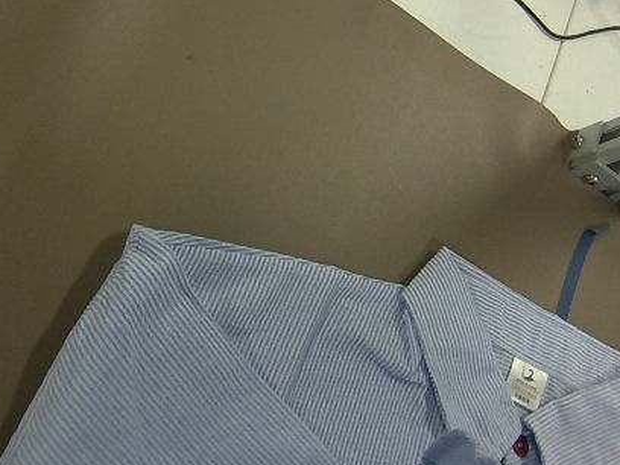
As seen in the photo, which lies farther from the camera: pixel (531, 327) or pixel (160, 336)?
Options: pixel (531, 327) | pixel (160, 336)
pixel (531, 327)
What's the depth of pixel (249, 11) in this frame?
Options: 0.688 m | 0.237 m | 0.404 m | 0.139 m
0.404 m
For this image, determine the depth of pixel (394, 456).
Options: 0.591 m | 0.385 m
0.385 m
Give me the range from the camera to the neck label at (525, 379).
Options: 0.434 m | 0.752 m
0.434 m
